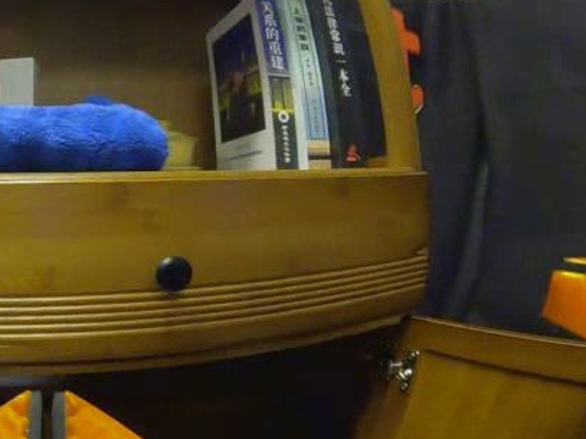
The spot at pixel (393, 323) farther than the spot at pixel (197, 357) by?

10.7 cm

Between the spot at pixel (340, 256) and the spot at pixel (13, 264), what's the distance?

25.0 cm

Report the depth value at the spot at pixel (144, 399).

62.0 cm

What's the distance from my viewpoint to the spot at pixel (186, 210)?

30.8 cm

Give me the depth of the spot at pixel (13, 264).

24.9 cm

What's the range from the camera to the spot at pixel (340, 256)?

38.0 cm

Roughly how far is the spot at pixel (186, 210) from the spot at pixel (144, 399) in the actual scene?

45.8 cm

